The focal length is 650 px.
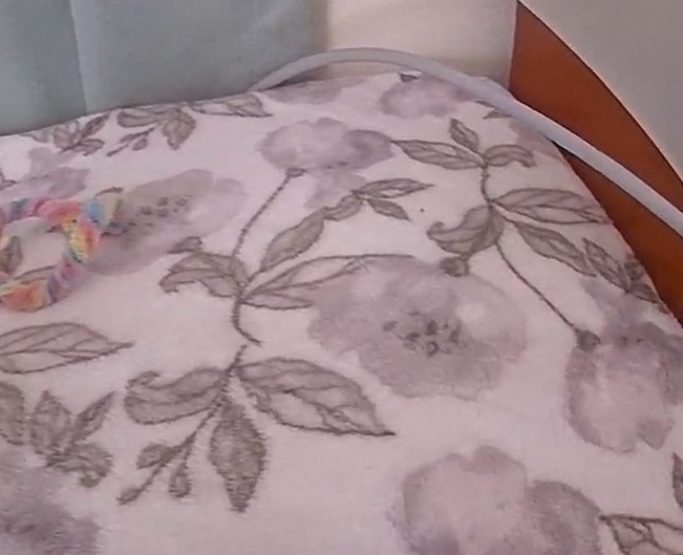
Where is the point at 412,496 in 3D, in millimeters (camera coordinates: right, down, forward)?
(21, 58, 171)

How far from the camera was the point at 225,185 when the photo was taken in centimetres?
27.7

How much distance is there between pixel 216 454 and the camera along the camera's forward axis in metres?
0.181

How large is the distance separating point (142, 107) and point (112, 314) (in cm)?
14.9

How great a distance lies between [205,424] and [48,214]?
0.124m

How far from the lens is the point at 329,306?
8.81 inches

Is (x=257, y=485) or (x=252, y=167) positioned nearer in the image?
(x=257, y=485)

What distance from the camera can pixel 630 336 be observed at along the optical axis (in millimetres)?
216

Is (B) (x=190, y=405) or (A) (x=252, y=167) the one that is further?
(A) (x=252, y=167)

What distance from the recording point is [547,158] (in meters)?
0.294

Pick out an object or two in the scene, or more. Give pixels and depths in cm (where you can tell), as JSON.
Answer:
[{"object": "rainbow hair tie", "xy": [43, 243]}, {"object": "floral blanket", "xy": [321, 417], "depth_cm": 19.1}]

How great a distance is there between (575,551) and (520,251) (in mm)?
119

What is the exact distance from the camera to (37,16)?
27.7cm

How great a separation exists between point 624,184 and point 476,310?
0.072 m

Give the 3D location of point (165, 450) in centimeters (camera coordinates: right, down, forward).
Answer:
(-5.2, 5.1, 18.2)

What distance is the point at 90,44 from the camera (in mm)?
296

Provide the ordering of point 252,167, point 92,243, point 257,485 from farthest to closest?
point 252,167
point 92,243
point 257,485

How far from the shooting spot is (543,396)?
0.197 m
